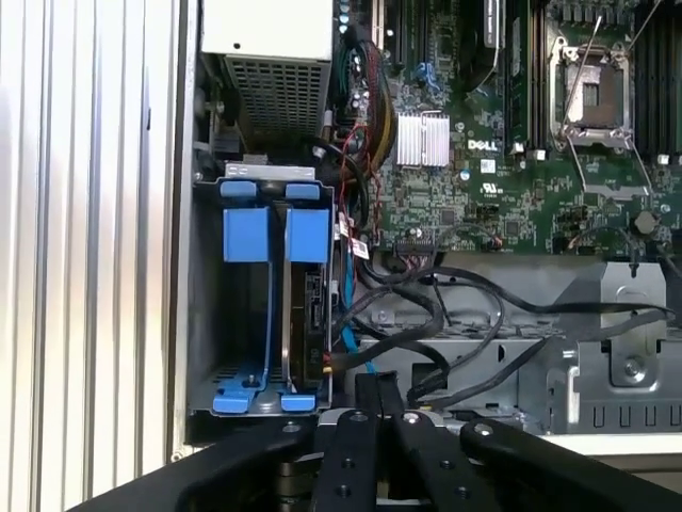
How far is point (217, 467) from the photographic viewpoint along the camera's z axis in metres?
0.099

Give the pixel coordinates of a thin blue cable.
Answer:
(348,338)

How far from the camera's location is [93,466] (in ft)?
1.101

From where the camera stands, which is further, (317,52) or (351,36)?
(351,36)

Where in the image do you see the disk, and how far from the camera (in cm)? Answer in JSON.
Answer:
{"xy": [310, 314], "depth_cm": 21.2}

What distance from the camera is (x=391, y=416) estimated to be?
13.1 cm

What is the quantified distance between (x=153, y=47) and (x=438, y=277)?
1.031ft

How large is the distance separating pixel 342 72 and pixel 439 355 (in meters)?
0.221

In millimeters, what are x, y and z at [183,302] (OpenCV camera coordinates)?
(-71, 18, 191)

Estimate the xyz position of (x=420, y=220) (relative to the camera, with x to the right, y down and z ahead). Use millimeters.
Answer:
(67, -35, 353)

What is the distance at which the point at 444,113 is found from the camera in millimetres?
356

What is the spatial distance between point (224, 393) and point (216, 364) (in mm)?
66

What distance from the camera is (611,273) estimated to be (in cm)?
28.6

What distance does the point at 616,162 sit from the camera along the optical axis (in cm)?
37.4

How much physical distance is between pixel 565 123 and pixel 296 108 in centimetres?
24.8

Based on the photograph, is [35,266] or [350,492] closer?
[350,492]

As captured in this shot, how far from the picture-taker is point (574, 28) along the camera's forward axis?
0.369 metres

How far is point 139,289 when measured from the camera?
1.142 feet
